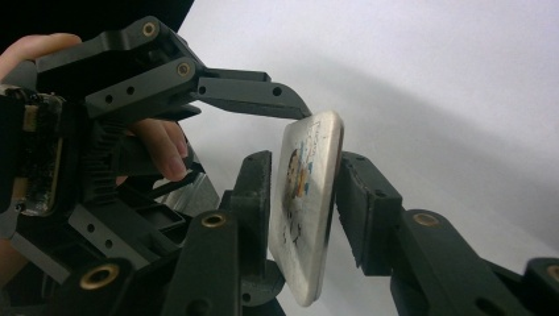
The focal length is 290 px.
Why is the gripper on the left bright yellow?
It isn't bright yellow; the gripper on the left is dark grey.
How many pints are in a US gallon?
There are eight pints in a US gallon.
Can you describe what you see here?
I see a thin white tile-like object with a printed design between dark gripper jaws, with another dark gripper and part of a person's hand on the left, above a pale surface.
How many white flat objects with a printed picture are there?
There is one white flat object with a printed picture.
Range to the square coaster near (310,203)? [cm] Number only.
7.4
